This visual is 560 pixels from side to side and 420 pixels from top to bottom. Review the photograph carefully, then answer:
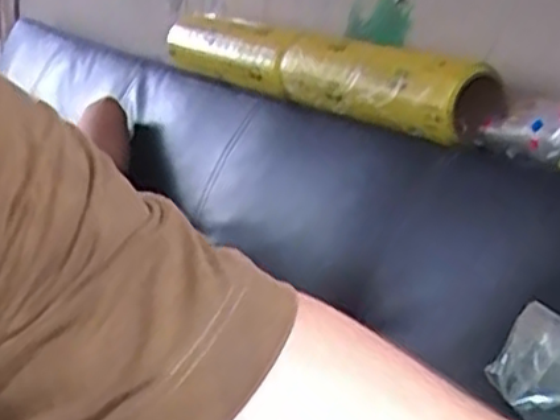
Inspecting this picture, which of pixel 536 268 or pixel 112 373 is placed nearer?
pixel 112 373

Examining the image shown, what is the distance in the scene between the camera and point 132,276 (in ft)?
0.766

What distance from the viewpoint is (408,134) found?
1031mm

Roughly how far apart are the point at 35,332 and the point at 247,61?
3.513 ft

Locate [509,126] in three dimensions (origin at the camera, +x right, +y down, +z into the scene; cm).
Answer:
(24.1, -8.8, 90.4)

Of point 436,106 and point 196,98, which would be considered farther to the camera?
point 196,98

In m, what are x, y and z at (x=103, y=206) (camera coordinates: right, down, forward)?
(-0.049, -0.001, 0.240)

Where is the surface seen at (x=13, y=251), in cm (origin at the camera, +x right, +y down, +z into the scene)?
(-6.9, 1.1, 22.5)

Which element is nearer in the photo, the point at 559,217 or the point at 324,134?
the point at 559,217

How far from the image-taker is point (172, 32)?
1493 millimetres

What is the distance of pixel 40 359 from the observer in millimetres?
232

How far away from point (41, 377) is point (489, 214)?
741 mm

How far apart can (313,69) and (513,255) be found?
0.409 metres

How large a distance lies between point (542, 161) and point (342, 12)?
451mm

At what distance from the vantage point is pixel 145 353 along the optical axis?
22.4 cm

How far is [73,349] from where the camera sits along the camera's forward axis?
22.9 centimetres

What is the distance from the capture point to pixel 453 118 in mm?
946

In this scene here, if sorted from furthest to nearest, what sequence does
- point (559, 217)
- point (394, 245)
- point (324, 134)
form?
point (324, 134) > point (394, 245) > point (559, 217)

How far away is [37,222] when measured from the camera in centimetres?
22.7

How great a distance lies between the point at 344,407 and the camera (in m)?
0.236

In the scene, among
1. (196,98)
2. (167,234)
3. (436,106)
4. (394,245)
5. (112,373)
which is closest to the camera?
(112,373)

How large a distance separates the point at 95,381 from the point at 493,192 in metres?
0.754

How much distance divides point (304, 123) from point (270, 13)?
25.0 cm
